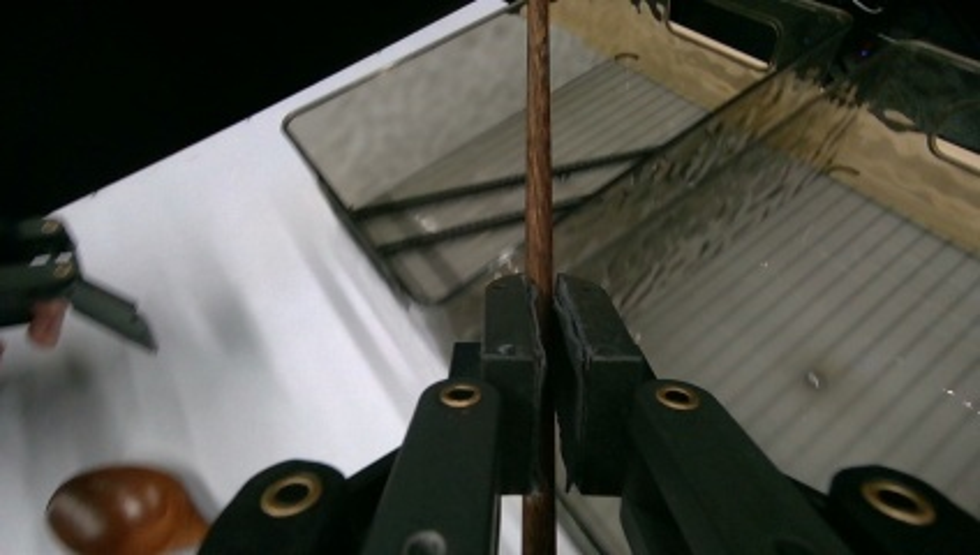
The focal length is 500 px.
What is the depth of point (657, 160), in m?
0.214
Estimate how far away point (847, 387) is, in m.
0.218
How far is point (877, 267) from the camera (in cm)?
24.8
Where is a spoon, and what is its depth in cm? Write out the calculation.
Pixel: (123, 512)
Edges: (47, 509), (197, 509)
Apparent size = 197 - 47 = 150 px
Real size: about 6.6 cm
Depth = focal length * real size / apparent size = 500 * 6.6 / 150 = 22.0 cm
